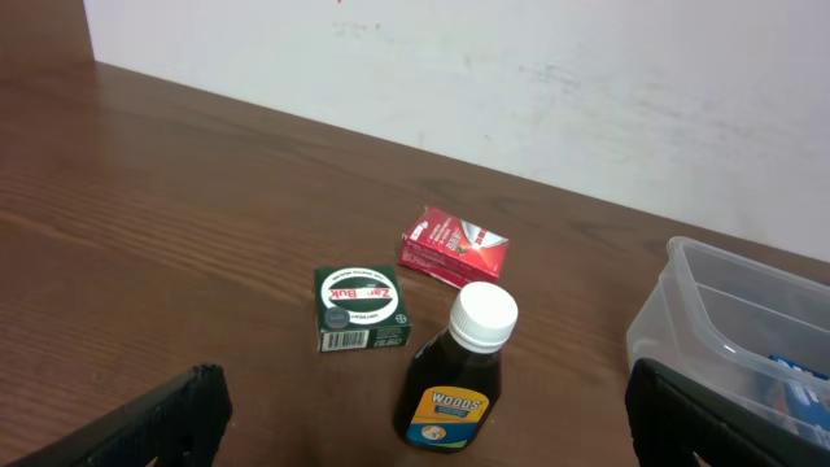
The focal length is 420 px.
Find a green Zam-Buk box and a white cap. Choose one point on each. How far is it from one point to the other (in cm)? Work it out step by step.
Green Zam-Buk box: pixel (361, 310), depth ≈ 29.4 cm
White cap: pixel (485, 310), depth ≈ 19.5 cm
Gap across the image ≈ 7.3 cm
Depth gap = 29.4 - 19.5 = 9.9 cm
Total distance = √(gap across the image² + depth gap²) = √(7.3² + 9.9²) = 12.3 cm
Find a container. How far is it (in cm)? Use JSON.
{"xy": [733, 311], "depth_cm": 30.4}
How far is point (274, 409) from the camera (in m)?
0.249
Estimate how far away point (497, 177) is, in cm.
58.7
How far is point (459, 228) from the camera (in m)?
0.390
